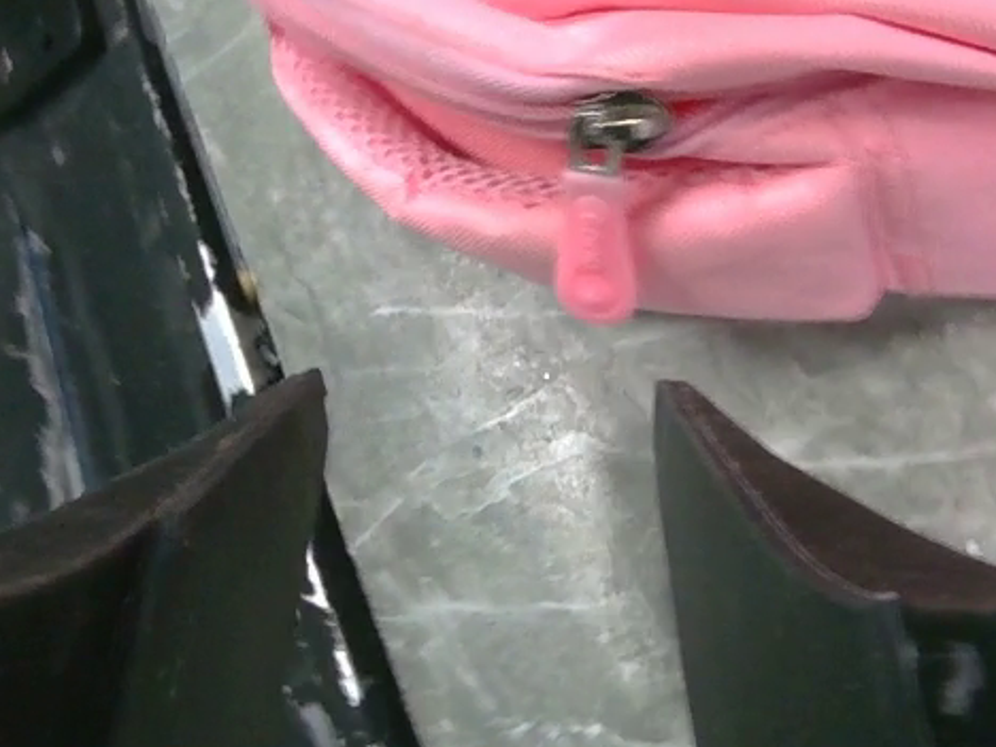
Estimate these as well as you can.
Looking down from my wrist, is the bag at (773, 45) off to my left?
no
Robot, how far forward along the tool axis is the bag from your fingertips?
2.8 cm
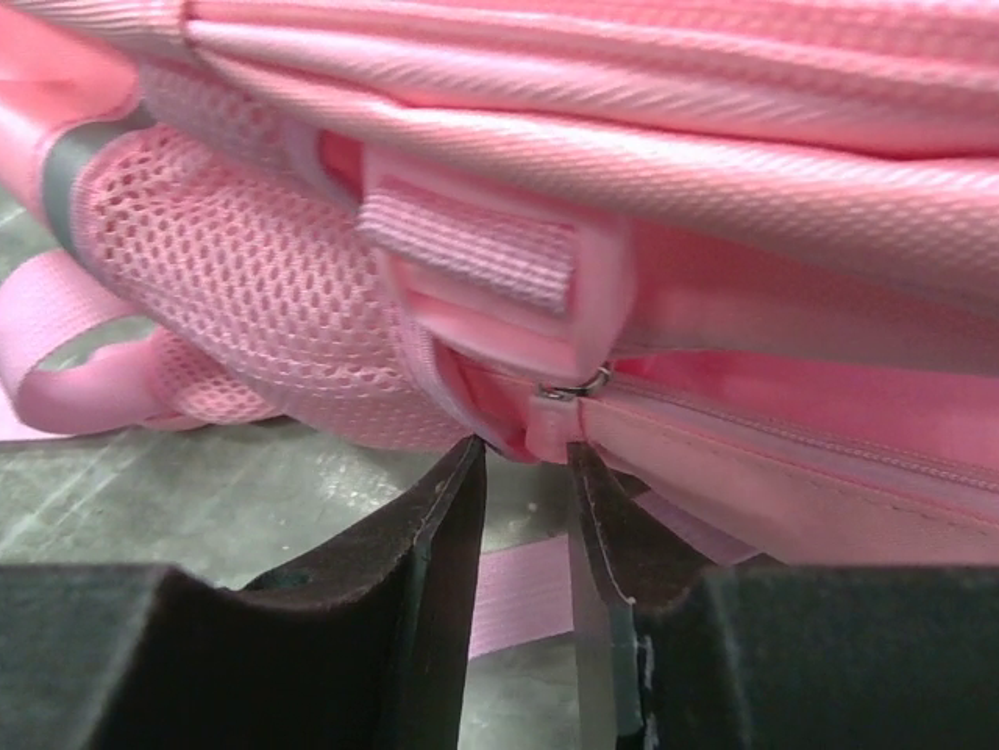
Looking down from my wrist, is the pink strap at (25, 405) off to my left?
yes
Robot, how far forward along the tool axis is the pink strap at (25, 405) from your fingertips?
2.1 cm
